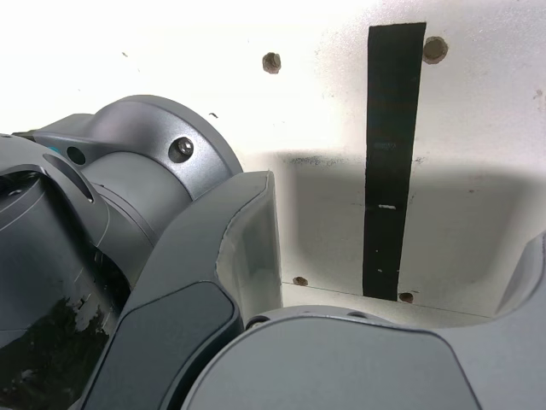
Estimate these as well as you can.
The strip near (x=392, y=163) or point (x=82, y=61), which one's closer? the strip near (x=392, y=163)
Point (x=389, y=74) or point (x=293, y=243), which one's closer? point (x=389, y=74)
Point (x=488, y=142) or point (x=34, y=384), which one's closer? point (x=34, y=384)
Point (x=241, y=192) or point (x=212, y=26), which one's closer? point (x=241, y=192)
